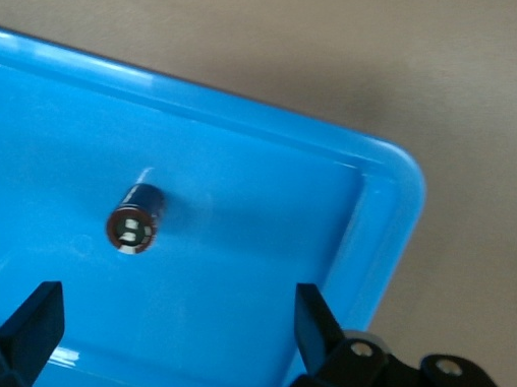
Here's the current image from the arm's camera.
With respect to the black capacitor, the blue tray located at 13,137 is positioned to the left in the frame.
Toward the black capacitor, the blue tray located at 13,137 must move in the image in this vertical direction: down.
